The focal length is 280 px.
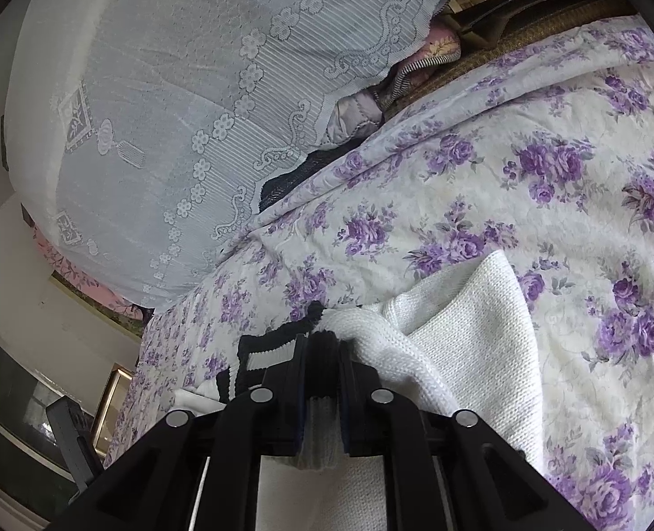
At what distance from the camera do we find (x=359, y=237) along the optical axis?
0.238 metres

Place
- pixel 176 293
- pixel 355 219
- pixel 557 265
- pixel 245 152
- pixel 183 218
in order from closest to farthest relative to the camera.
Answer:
1. pixel 557 265
2. pixel 355 219
3. pixel 245 152
4. pixel 183 218
5. pixel 176 293

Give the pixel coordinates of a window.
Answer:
[11,416]

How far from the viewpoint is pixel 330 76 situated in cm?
32.4

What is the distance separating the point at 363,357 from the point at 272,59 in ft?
1.335

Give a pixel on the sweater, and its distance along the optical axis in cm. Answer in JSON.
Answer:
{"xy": [462, 327], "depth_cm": 12.7}

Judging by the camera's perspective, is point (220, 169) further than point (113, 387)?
No

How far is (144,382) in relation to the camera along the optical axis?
703 millimetres

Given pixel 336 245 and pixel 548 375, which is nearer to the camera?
pixel 548 375

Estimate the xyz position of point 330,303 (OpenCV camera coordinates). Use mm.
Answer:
(3, 32, 235)

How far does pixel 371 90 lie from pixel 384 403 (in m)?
0.405

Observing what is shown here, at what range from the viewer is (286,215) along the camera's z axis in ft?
1.245

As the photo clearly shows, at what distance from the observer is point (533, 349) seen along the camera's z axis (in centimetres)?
9.1

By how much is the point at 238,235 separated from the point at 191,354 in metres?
0.236

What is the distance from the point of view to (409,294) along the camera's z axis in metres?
0.172

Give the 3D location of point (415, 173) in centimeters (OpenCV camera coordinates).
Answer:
(7.0, -7.3, 20.5)

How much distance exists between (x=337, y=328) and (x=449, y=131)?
0.174m

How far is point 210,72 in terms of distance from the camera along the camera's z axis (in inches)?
13.49

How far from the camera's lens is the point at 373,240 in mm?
225
